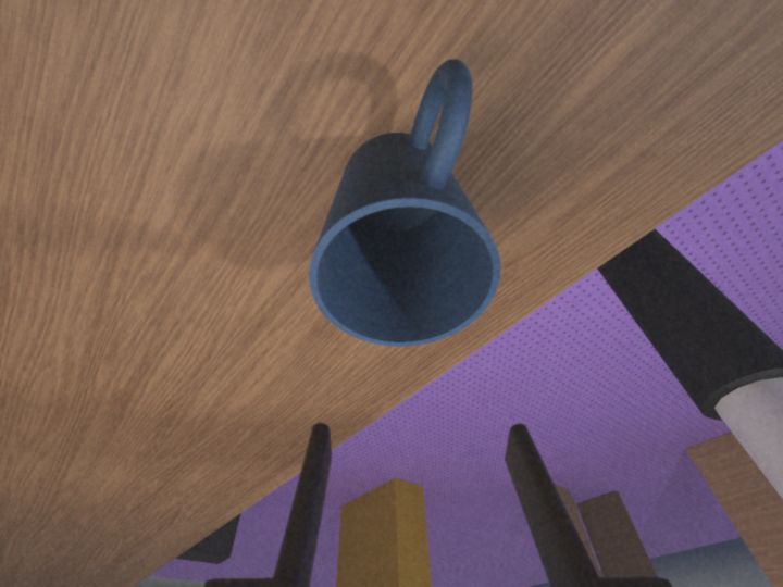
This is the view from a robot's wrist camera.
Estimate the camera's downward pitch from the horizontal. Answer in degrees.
48 deg.
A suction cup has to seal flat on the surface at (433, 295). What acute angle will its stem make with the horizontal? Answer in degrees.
5 deg.
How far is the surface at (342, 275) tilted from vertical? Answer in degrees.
5 deg.
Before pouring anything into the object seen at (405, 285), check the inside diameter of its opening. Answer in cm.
7.3 centimetres.
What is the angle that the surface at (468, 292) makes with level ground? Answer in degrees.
85 deg.
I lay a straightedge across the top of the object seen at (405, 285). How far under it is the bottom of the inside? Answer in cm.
8.7 centimetres.
